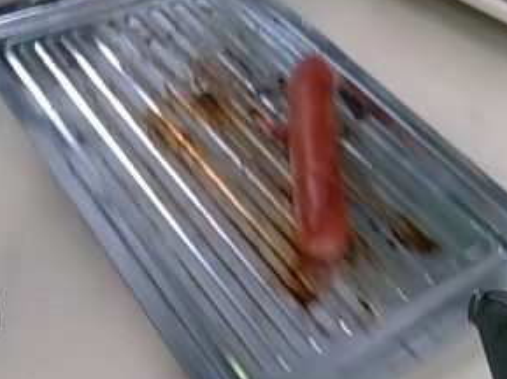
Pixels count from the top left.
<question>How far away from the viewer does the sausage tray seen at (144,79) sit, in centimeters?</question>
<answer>Close to 30.3 cm.</answer>
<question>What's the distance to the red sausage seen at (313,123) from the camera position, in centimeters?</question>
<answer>That's 26.6 cm.</answer>
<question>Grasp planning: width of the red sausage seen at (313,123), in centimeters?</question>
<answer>1.9 cm wide.</answer>
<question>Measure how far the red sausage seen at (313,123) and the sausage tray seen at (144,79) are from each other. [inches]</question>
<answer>It comes to 3.2 in.</answer>
